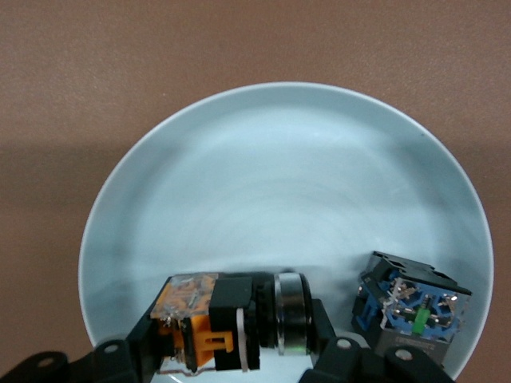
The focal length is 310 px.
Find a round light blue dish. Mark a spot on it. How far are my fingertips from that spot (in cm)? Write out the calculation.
Where the fingertips would meet: pixel (238, 311), depth ~ 16.4 cm
Round light blue dish: pixel (304, 177), depth ~ 14.5 cm
Ahead = object depth - fingertip depth = 14.5 - 16.4 = -1.9 cm
Right of the fingertips ~ 3.2 cm
Down from the fingertips ~ -7.0 cm
Total distance = sqrt(ahead**2 + right**2 + down**2) = sqrt((-1.9)**2 + 3.2**2 + (-7.0)**2) = 7.9 cm
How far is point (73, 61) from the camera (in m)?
0.136
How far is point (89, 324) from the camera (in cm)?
14.1
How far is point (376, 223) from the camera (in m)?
0.149
